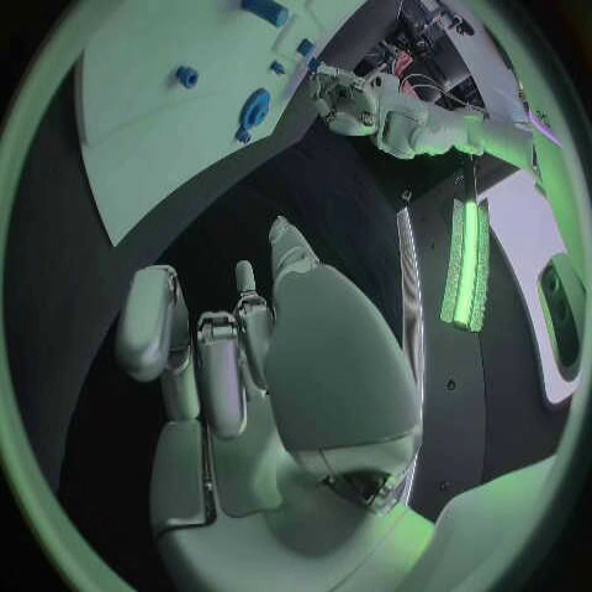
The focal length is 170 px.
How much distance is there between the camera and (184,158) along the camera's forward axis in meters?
0.158

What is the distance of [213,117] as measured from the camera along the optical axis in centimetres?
15.0

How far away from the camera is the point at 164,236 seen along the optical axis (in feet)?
0.781

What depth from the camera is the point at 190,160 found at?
0.173 metres

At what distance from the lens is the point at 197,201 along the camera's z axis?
0.936 feet

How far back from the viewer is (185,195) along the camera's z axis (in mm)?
233

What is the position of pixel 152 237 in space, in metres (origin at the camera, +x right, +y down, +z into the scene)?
(-0.217, -0.073, 0.204)

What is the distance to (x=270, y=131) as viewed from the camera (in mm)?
336

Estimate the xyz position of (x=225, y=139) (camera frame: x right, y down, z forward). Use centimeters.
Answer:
(-10.3, -19.5, 20.8)

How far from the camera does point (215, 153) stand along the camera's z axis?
8.34 inches

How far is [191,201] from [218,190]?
9.6cm

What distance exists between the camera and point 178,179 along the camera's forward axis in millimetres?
175

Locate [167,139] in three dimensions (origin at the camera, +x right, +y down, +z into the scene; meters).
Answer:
(-0.125, -0.126, 0.113)
